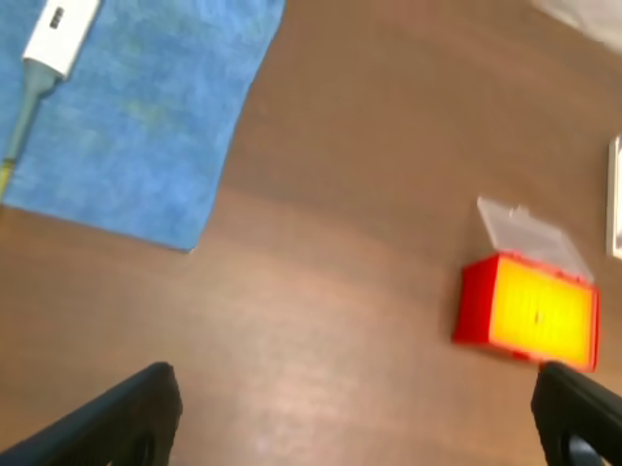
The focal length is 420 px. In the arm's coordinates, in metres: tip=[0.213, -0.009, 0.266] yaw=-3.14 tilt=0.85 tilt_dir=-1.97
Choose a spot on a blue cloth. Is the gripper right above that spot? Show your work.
Blue cloth: at (123, 157)
Where the gripper would land: (229, 366)
Offset right in the picture ~ -0.108 m
Offset up in the picture ~ 0.168 m
Picture right, in the arm's axes = (cos(yaw), sin(yaw)) = (cos(-3.14), sin(-3.14)) = (-1.000, -0.002)
Picture up, in the arm's axes = (-sin(yaw), cos(yaw)) = (0.002, -1.000)
Move = offset right * picture right + offset up * picture up = -0.108 * (-1.000, -0.002) + 0.168 * (0.002, -1.000) = (0.108, -0.168) m
Goal = tip + move = (0.213, -0.009) + (0.108, -0.168) = (0.321, -0.177) m
Distance to move = sqrt(0.108**2 + (-0.168)**2) = 0.200 m
Lined up (within 0.02 m)? 0.200 >= 0.02, so no
